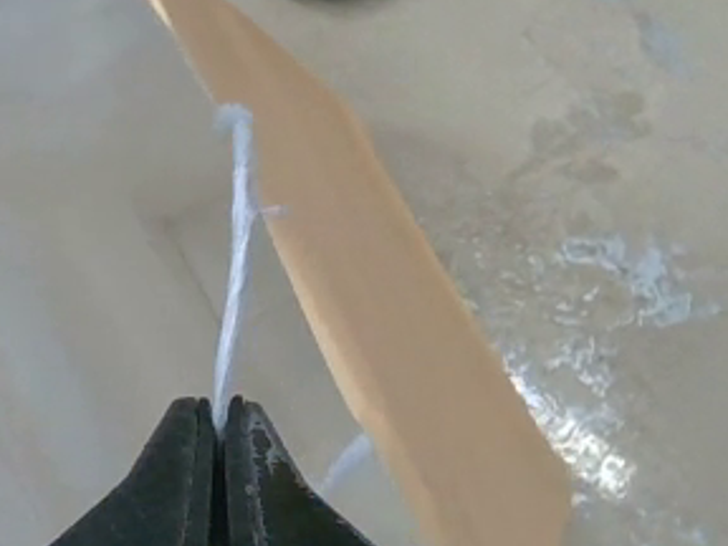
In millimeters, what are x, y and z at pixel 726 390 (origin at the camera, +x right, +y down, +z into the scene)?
(171, 56, 496)

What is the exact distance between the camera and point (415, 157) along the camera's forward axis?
51.5 cm

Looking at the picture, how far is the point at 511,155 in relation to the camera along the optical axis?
51.5 centimetres

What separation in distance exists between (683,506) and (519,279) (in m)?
0.132

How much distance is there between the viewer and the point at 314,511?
3.82 inches

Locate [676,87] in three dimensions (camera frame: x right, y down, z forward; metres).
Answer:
(0.153, -0.092, 0.519)

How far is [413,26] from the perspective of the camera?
1.725ft

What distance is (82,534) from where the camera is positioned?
0.087 meters

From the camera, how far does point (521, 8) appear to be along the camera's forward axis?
1.727 ft

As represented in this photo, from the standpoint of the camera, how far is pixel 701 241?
0.508 metres

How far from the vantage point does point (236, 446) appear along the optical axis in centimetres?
11.8

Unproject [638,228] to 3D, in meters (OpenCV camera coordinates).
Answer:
(0.132, -0.021, 0.509)

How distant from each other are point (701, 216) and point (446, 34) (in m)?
0.155

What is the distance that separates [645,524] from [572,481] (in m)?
0.039

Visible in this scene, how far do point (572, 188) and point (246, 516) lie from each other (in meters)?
0.435

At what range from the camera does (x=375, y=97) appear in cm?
52.0

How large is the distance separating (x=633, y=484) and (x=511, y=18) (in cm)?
23.9
